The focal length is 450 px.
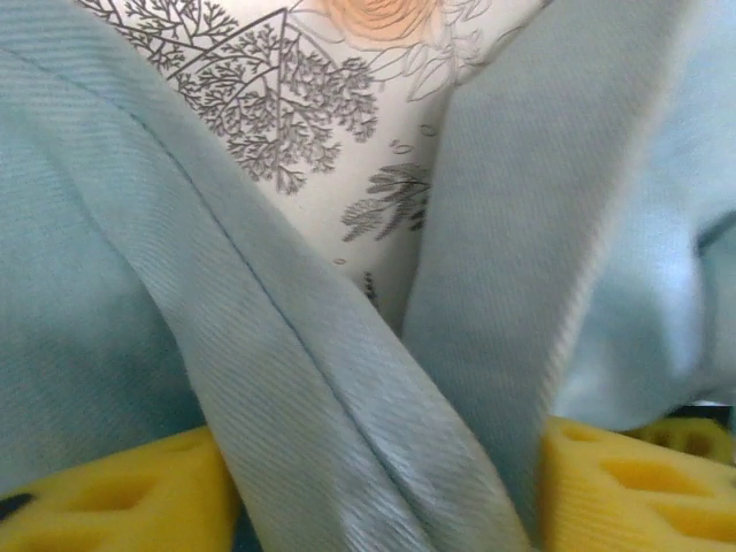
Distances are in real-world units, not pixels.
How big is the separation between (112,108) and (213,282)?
4.7 centimetres

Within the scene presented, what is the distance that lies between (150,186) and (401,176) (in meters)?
0.073

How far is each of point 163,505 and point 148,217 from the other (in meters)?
0.058

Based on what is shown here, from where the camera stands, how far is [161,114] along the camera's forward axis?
94mm

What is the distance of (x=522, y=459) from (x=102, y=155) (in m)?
0.108

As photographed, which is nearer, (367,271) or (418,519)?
(418,519)

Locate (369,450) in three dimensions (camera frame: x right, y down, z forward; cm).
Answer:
(0.0, 2.8, 7.1)

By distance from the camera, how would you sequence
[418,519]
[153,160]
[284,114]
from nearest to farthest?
[418,519], [153,160], [284,114]

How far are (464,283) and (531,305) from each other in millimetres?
18

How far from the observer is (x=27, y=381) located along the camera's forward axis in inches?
4.17

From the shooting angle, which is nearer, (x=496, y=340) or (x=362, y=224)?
(x=496, y=340)

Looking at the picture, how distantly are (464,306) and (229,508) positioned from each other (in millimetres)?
65

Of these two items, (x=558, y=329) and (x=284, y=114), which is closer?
(x=558, y=329)

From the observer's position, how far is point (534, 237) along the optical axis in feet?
0.322

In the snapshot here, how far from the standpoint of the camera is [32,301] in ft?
0.348

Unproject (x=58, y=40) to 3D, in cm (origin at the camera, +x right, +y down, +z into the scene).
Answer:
(-6.7, -5.0, 9.4)

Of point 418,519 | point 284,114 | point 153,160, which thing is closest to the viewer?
point 418,519

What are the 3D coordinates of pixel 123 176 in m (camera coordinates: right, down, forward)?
(-0.054, -0.022, 0.096)

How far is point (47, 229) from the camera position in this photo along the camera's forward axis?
10.5cm

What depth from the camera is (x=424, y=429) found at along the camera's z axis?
0.238 feet

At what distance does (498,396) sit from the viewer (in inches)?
3.66

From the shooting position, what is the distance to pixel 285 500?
0.234 ft

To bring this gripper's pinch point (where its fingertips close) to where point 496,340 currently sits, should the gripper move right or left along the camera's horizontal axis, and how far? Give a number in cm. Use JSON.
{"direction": "right", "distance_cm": 2.5}

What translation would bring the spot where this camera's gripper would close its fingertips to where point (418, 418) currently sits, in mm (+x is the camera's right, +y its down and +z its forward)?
(6, -11, -21)

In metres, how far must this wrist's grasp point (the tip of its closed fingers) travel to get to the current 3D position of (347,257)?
0.061

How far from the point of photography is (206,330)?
83 millimetres

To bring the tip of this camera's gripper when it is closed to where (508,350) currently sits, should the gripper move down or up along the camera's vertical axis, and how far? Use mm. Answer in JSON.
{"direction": "up", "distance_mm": 19}
